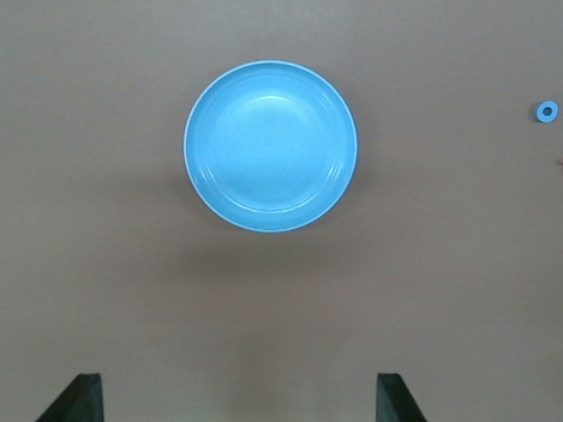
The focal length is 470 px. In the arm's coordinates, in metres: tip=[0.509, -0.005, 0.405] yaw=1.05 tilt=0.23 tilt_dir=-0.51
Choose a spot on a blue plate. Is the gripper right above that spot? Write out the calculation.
Blue plate: at (271, 146)
Going straight down, the gripper lands at: (259, 153)
Gap right in the image ≈ 0.015 m
Gap up in the image ≈ 0.008 m
Image right, in the arm's axes = (cos(yaw), sin(yaw)) = (cos(1.05), sin(1.05)) = (0.498, 0.867)
Image up, in the arm's axes = (-sin(yaw), cos(yaw)) = (-0.867, 0.498)
Move = gap right * image right + gap up * image up = 0.015 * (0.498, 0.867) + 0.008 * (-0.867, 0.498) = (0.001, 0.017) m
Target = tip + move = (0.509, -0.005) + (0.001, 0.017) = (0.510, 0.012) m
Distance to move = sqrt(0.001^2 + 0.017^2) = 0.017 m
Lined up (within 0.02 m)? 0.017 < 0.02, so yes
